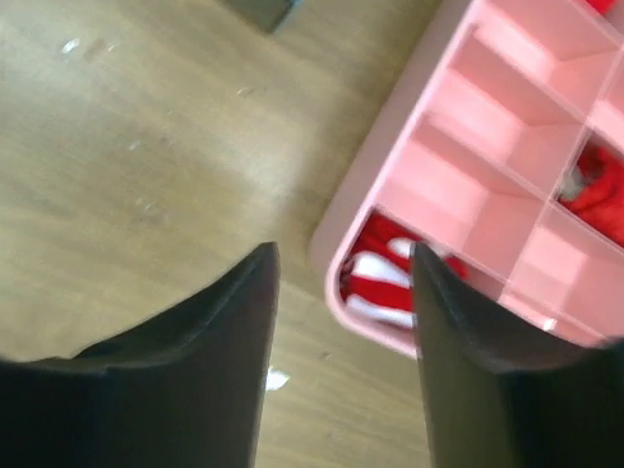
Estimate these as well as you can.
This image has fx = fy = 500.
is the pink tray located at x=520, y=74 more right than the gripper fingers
yes

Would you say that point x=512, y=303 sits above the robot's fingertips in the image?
no

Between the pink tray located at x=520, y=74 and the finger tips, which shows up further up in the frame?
the pink tray located at x=520, y=74

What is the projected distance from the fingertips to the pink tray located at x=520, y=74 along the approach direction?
approx. 17.8 cm

